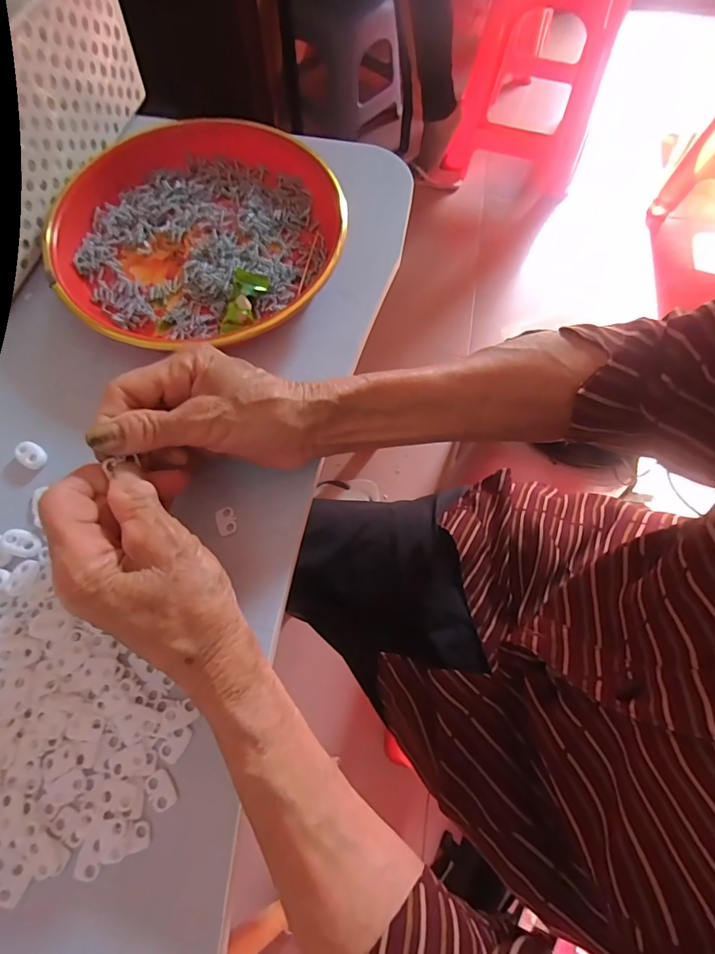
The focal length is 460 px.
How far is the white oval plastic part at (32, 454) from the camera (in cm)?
30.1
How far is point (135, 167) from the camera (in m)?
0.337
